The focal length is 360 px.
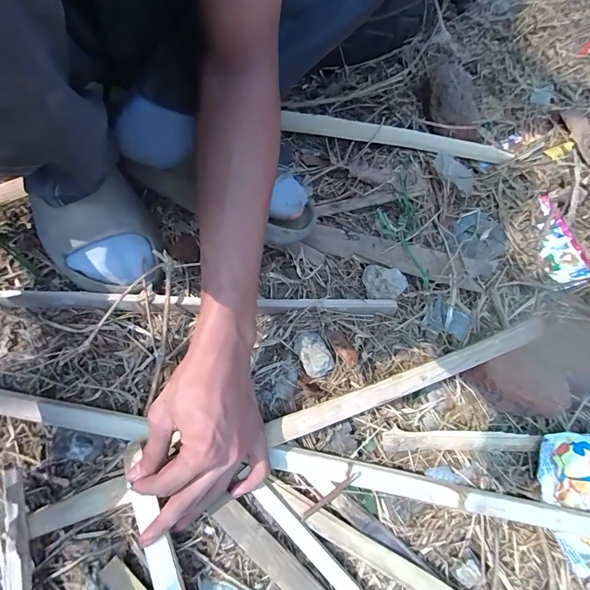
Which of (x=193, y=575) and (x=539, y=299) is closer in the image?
(x=193, y=575)

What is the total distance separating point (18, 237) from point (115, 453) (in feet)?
0.88

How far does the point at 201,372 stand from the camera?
285 mm

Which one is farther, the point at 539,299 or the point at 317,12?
the point at 539,299

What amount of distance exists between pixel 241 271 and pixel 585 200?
47.1cm

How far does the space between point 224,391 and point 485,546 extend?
279 mm

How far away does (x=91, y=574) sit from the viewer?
0.989ft

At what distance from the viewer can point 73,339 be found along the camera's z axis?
1.243 ft

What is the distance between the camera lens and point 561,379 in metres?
0.37

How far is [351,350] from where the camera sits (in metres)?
0.38

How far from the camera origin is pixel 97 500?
0.31 metres

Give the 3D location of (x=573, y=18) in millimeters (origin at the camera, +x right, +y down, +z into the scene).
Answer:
(473, -468, 614)

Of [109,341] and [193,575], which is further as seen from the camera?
[109,341]

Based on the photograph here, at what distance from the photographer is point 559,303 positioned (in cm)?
42.4

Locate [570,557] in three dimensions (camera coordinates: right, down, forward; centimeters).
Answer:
(24.1, 23.0, 31.7)

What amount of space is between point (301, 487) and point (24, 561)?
228 mm

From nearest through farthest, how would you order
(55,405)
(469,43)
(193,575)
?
(193,575) < (55,405) < (469,43)

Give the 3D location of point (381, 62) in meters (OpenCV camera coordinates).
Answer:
(0.136, -0.365, 0.568)

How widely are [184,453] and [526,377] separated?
12.66 inches

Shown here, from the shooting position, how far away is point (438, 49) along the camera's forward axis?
1.929 feet

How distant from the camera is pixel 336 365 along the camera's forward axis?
0.39 m

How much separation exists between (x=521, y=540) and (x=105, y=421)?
15.86 inches

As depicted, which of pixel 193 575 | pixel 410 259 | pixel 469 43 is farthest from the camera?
pixel 469 43
